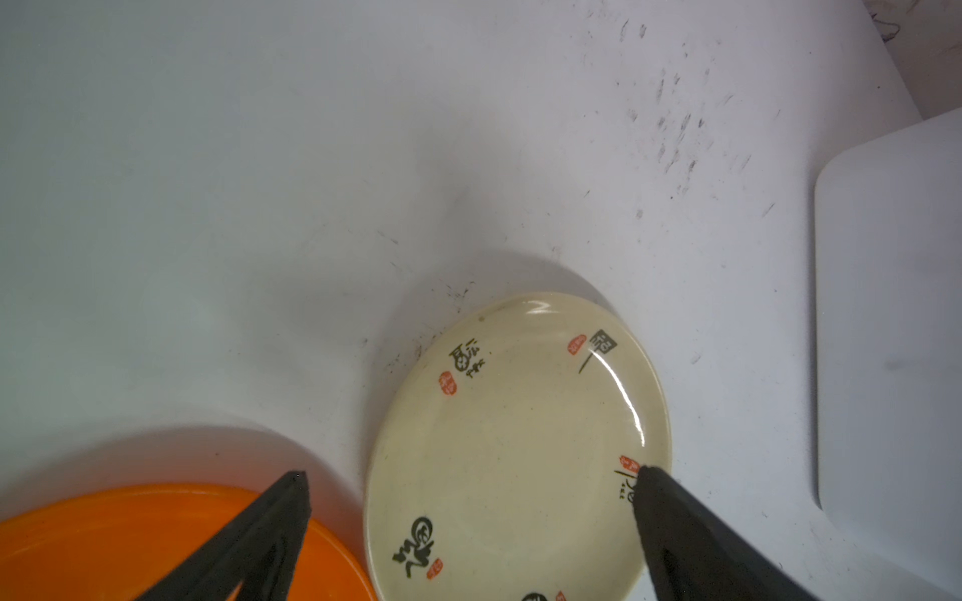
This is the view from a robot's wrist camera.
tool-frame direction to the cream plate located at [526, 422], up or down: down
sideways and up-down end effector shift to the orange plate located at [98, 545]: left 10.6 centimetres, down 1.4 centimetres
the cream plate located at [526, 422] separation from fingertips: 7.3 centimetres
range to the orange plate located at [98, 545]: 9.5 centimetres
